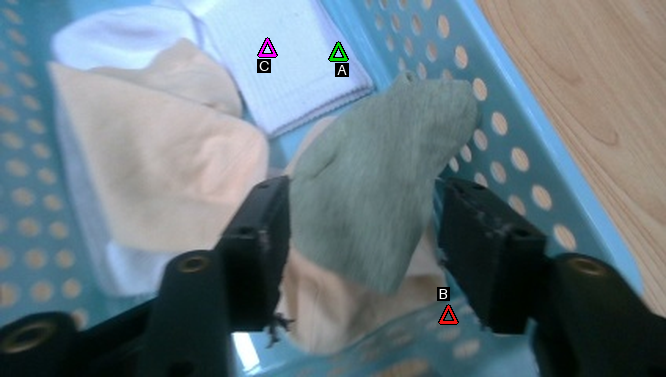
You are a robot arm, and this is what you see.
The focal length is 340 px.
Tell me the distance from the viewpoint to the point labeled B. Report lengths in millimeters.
about 141 mm
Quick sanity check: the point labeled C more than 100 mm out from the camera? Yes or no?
yes
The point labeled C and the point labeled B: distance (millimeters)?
about 172 mm
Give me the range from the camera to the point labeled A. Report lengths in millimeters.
about 201 mm
